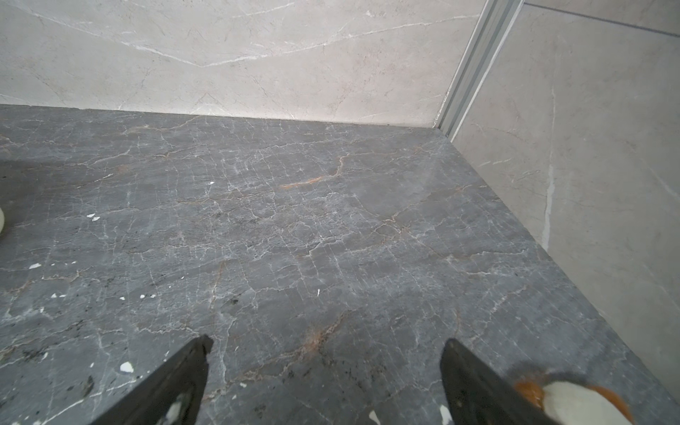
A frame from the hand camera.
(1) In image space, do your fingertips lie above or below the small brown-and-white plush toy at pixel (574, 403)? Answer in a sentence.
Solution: In the image, the fingertips are above the small brown-and-white plush toy at pixel (574, 403).
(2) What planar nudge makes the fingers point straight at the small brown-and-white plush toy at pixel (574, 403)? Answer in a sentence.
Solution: To center the small brown-and-white plush toy at pixel (574, 403) on the tool axis, the gripper moves 0.149 meters to the right and 0.075 meters down.
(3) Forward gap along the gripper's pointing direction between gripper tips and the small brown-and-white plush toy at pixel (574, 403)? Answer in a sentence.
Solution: The gripper's remaining advance to be level with the small brown-and-white plush toy at pixel (574, 403) is 0.021 meters.
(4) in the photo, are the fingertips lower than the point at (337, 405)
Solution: No.
